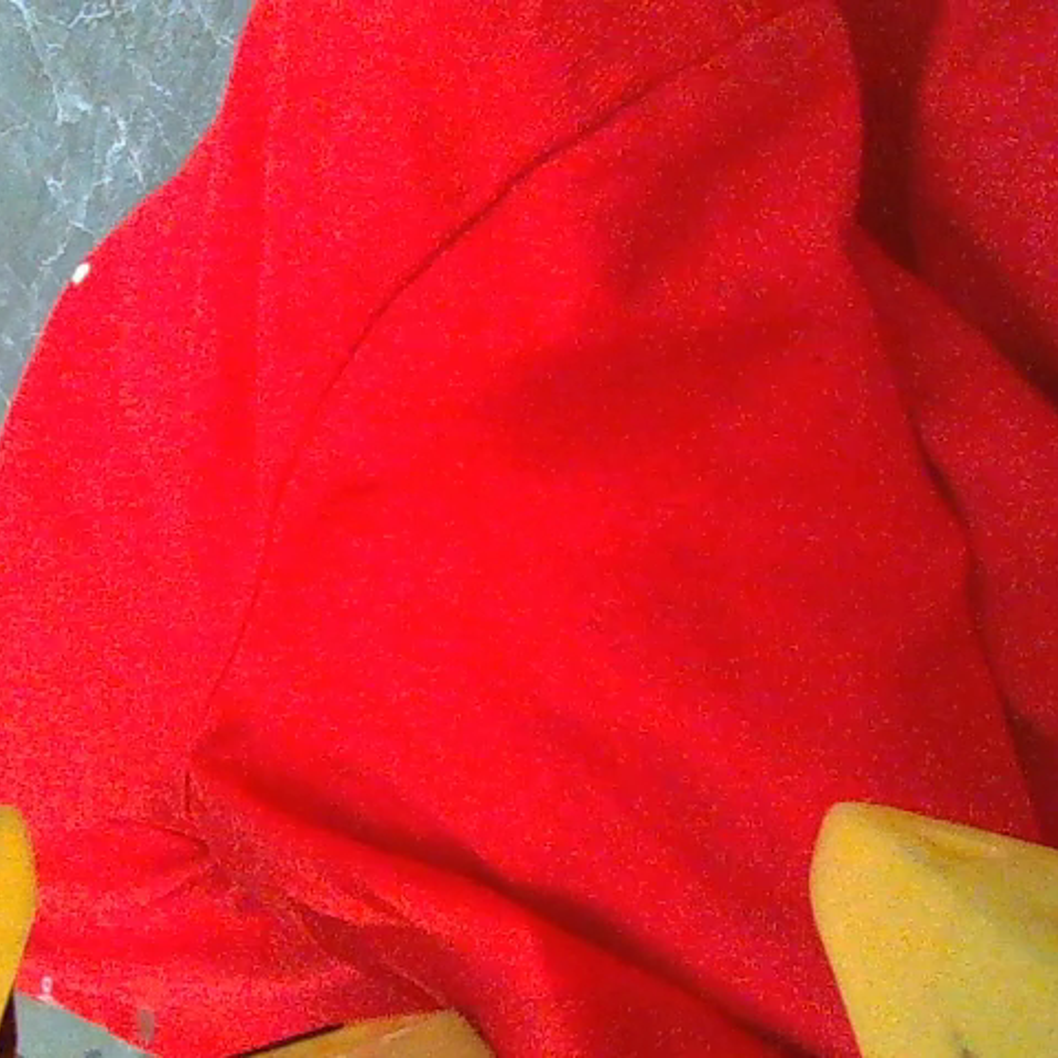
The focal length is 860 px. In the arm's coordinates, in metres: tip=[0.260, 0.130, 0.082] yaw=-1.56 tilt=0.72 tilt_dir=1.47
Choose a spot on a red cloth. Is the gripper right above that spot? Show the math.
Red cloth: pixel (587, 508)
Going straight down, the gripper lands at: (622, 677)
Offset right in the picture ~ -0.009 m
Offset up in the picture ~ 0.024 m
Picture right, in the arm's axes = (cos(yaw), sin(yaw)) = (cos(-1.56), sin(-1.56)) = (0.011, -1.000)
Picture up, in the arm's axes = (-sin(yaw), cos(yaw)) = (1.000, 0.011)
Move = offset right * picture right + offset up * picture up = -0.009 * (0.011, -1.000) + 0.024 * (1.000, 0.011) = (0.024, 0.009) m
Goal = tip + move = (0.260, 0.130) + (0.024, 0.009) = (0.284, 0.139) m
Distance to move = sqrt(0.024**2 + 0.009**2) = 0.026 m
Lined up (within 0.02 m)? 0.026 >= 0.02, so no
